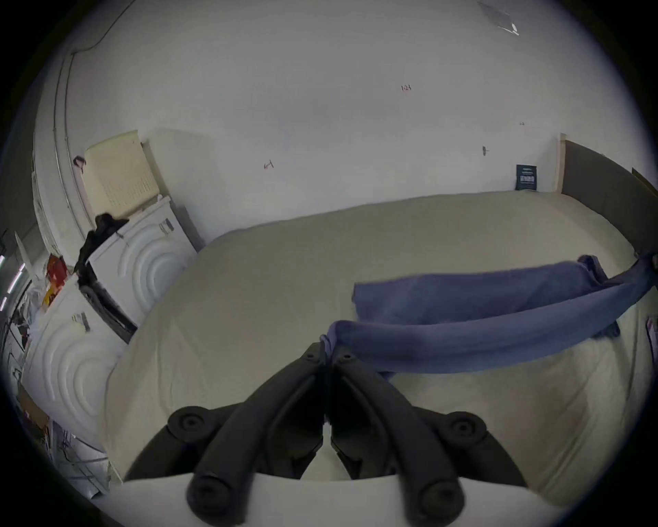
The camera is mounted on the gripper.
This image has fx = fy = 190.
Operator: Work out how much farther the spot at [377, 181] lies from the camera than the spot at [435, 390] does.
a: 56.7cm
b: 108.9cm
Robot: a
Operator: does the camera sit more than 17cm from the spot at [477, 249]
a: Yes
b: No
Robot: a
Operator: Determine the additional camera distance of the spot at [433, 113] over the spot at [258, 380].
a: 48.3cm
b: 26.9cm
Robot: b
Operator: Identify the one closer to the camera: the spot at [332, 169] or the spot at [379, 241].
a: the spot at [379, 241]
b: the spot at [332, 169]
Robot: a
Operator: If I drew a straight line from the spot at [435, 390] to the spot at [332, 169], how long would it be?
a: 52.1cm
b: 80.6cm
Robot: b
